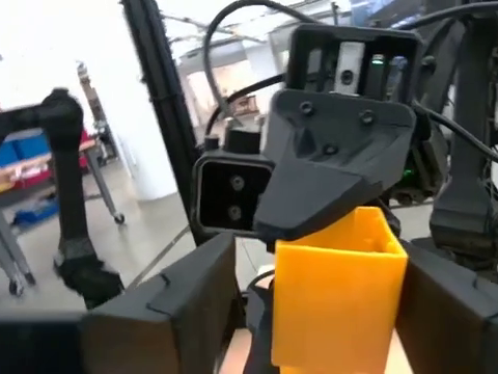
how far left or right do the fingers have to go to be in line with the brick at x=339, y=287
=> 6 mm to the right
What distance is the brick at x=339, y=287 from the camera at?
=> 85 mm
